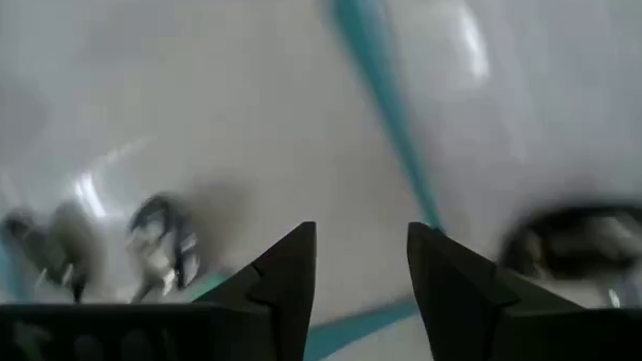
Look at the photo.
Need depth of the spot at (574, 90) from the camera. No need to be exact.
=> The spot at (574, 90) is at a depth of 5 inches.
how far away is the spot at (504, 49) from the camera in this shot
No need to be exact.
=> In camera coordinates, the spot at (504, 49) has a depth of 5 inches.
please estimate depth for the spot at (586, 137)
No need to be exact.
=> From where the picture was taken, the spot at (586, 137) is about 5 inches away.
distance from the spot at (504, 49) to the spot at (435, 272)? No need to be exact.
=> distance from the spot at (504, 49) to the spot at (435, 272) is roughly 4 inches
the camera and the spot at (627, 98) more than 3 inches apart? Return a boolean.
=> true
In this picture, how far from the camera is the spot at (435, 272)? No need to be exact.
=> The spot at (435, 272) has a depth from the camera of 3 inches.
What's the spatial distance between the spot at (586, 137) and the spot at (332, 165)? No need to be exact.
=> distance from the spot at (586, 137) to the spot at (332, 165) is roughly 4 inches
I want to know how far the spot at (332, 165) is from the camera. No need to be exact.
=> The spot at (332, 165) lies at roughly 6 inches from the camera.
